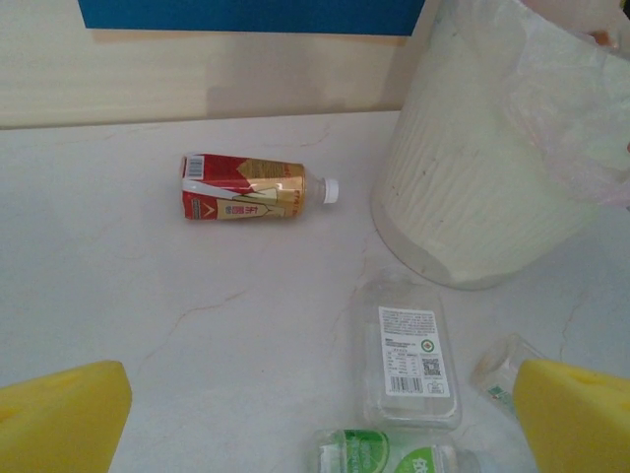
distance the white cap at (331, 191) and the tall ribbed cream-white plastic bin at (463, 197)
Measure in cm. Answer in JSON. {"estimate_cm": 16.1}
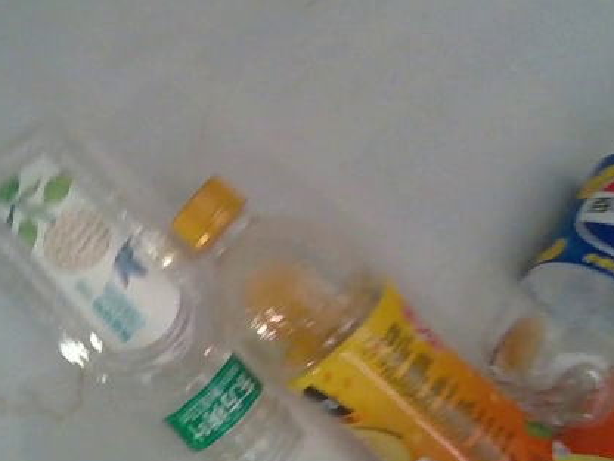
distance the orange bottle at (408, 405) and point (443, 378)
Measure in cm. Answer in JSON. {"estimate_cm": 1.9}
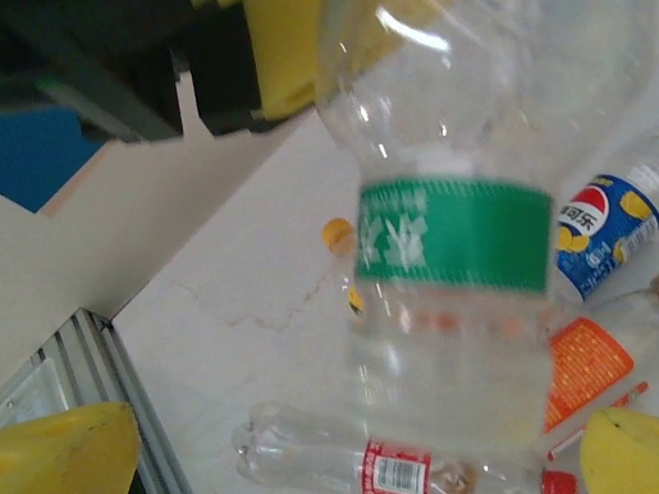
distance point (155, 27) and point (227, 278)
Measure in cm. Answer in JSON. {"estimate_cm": 49.9}
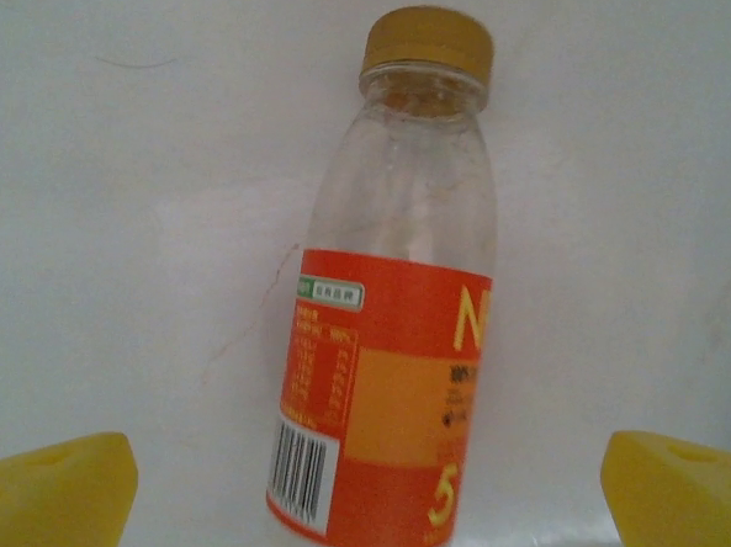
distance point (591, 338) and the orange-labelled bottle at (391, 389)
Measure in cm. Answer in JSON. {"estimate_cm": 9.6}
